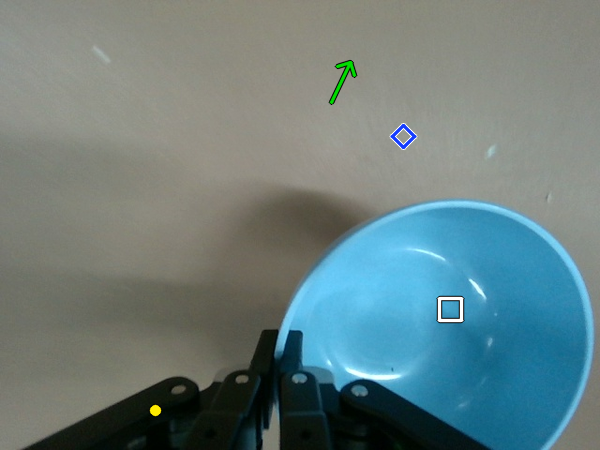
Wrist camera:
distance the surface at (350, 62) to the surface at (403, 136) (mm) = 52
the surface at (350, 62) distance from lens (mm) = 200
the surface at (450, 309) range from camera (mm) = 186
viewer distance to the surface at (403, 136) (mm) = 214
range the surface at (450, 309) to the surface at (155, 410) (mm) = 145
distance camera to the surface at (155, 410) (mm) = 102
